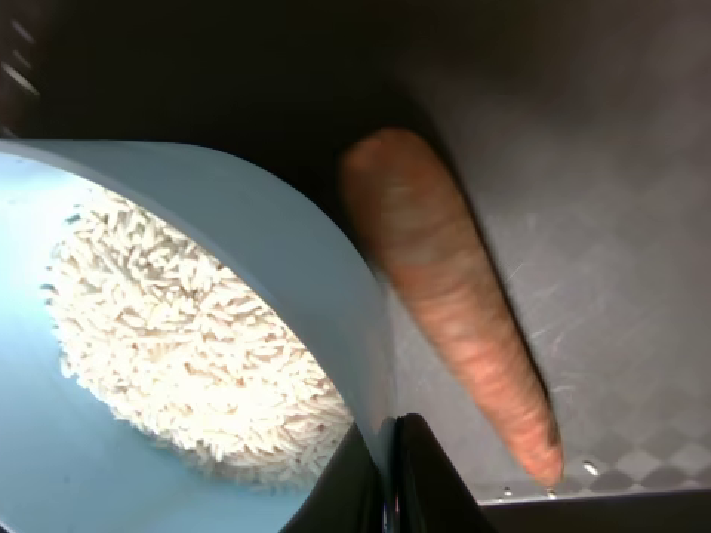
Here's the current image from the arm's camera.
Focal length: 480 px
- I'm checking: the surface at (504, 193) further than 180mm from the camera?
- no
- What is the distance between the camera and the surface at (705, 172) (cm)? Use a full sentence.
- The surface at (705, 172) lies at roughly 11.5cm from the camera.
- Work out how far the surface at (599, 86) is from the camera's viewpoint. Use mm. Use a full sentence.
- The surface at (599, 86) sits 111mm from the camera.
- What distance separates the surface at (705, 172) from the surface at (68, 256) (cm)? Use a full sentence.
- Taking depth into account, the surface at (705, 172) and the surface at (68, 256) are 16.1cm apart.
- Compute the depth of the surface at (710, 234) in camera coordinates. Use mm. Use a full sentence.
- The camera sees the surface at (710, 234) at a depth of 121mm.
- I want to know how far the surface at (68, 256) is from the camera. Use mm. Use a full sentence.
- The estimated depth of the surface at (68, 256) from the camera is 124mm.
